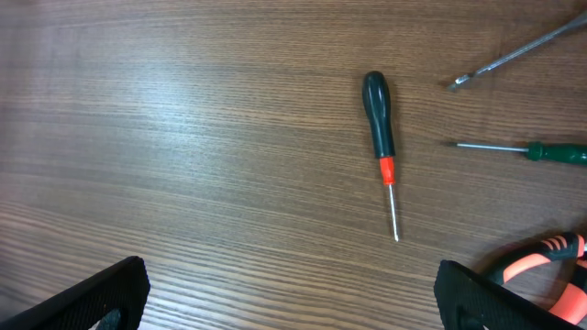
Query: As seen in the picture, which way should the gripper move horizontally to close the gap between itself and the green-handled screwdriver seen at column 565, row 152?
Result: right
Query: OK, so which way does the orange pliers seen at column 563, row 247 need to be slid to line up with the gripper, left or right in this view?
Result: left
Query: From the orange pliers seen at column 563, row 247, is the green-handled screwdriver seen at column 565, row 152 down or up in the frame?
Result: up
